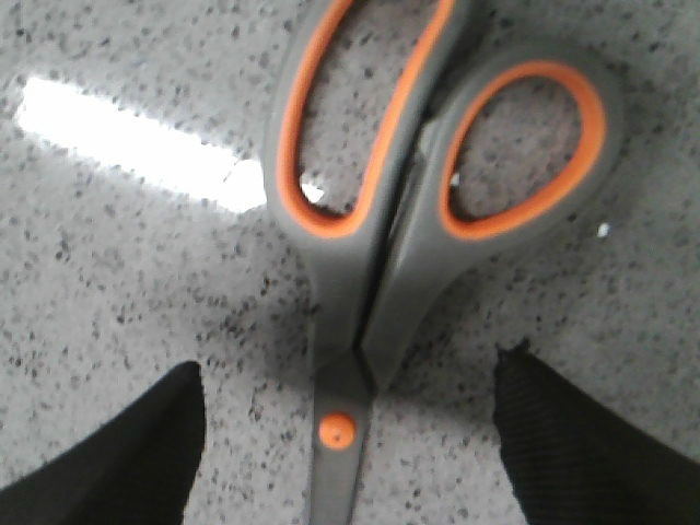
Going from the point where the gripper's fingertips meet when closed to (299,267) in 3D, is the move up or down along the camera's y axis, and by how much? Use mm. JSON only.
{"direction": "up", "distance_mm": 28}

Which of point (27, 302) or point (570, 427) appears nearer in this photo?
point (570, 427)

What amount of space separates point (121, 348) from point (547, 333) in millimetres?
116

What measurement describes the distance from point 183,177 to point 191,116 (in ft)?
0.050

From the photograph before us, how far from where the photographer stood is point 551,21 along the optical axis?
0.407 feet

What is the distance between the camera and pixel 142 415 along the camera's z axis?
9.0 centimetres

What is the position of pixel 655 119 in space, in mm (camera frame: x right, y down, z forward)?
(72, -31, 129)

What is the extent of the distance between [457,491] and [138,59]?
0.144m

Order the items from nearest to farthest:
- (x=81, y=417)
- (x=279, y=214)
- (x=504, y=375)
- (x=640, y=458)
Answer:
(x=640, y=458) < (x=504, y=375) < (x=279, y=214) < (x=81, y=417)

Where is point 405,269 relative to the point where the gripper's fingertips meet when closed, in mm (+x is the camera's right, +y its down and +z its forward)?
(12, -27, 16)

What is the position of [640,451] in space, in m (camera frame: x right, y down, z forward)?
(0.040, 0.028, 0.075)

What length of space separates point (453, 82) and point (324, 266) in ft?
0.173

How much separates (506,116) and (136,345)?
114 millimetres

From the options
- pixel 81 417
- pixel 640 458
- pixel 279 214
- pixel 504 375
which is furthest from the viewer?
pixel 81 417

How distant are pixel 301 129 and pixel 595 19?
0.072 metres

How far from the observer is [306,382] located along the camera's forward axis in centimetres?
15.0

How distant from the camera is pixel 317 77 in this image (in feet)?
0.422

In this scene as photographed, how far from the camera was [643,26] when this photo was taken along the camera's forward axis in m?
0.124

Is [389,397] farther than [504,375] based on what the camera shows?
Yes

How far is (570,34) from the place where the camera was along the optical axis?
0.409 ft

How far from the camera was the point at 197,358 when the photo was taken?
0.149m

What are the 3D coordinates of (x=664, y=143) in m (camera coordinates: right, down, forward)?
(0.075, -0.026, 0.130)

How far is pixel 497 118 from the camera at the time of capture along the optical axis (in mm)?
130

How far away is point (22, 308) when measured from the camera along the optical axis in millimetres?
146

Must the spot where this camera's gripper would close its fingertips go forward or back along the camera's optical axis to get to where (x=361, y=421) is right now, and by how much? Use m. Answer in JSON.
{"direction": "forward", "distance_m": 0.030}

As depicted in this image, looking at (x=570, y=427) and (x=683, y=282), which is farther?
(x=683, y=282)

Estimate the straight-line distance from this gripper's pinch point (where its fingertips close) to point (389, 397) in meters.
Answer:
0.036
